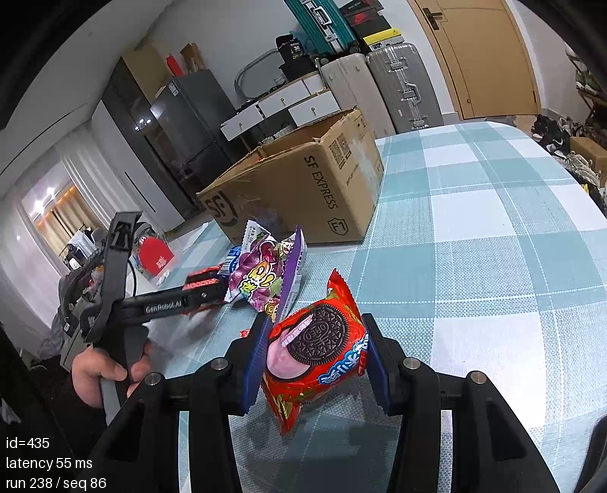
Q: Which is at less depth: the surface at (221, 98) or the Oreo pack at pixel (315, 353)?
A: the Oreo pack at pixel (315, 353)
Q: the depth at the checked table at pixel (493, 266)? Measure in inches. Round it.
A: 5 in
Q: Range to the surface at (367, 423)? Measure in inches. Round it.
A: 4 in
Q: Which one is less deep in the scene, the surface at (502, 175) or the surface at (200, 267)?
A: the surface at (502, 175)
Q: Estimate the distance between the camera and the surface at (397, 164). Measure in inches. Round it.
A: 12 in
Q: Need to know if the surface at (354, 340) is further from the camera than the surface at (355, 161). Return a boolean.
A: false
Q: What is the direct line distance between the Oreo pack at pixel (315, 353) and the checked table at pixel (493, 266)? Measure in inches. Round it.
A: 5 in
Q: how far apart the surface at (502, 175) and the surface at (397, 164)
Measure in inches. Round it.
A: 6 in
